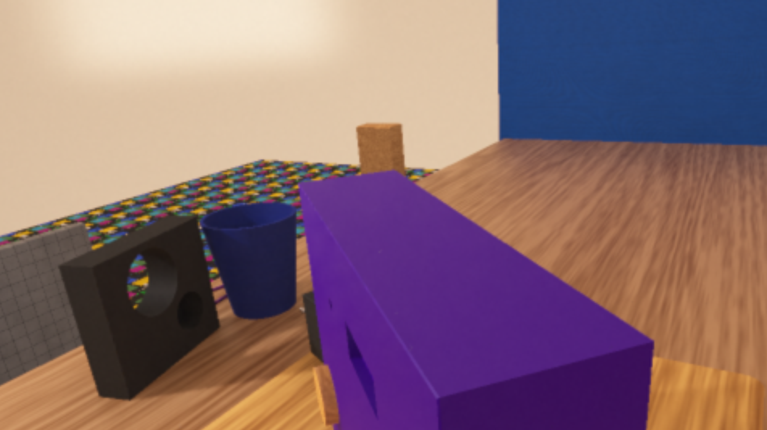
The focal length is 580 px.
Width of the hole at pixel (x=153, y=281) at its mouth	53 millimeters
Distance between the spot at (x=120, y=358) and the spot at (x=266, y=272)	143 millimeters
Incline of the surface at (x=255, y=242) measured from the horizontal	82 deg
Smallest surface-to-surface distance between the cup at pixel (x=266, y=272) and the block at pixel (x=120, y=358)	9 millimeters
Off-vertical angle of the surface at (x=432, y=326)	90 deg
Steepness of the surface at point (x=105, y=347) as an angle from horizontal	90 deg
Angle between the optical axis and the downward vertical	74 deg
